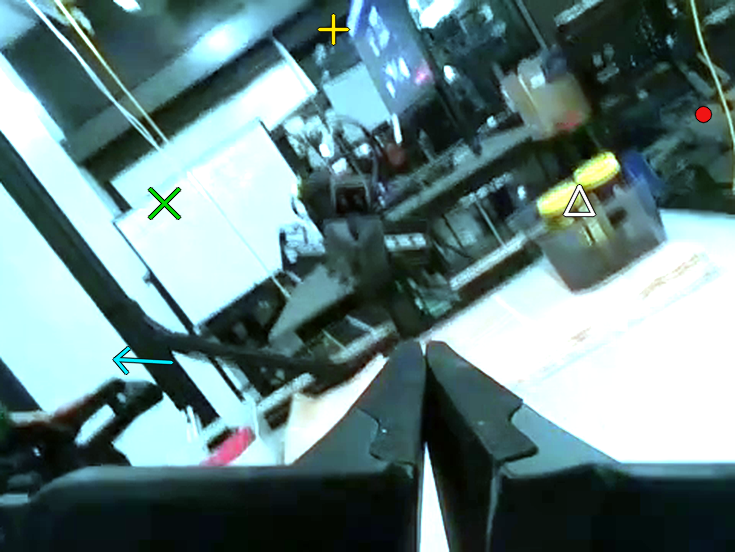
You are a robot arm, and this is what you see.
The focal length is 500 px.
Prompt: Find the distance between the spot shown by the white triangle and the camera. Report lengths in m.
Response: The distance from the camera to the spot shown by the white triangle is 0.56 m.

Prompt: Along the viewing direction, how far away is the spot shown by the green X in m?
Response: The camera is separated from the spot shown by the green X by 3.23 m.

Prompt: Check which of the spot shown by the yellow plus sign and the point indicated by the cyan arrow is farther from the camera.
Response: Between the spot shown by the yellow plus sign and the point indicated by the cyan arrow, the one lying at greater depth is the spot shown by the yellow plus sign.

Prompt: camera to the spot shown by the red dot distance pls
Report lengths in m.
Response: The spot shown by the red dot has a depth from the camera of 2.75 m.

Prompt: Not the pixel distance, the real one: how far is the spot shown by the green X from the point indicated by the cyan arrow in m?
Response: The actual distance between the spot shown by the green X and the point indicated by the cyan arrow is close to 1.01 m.

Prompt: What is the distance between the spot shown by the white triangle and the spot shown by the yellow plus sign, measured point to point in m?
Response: The Euclidean distance from the spot shown by the white triangle to the spot shown by the yellow plus sign measures 3.37 m.

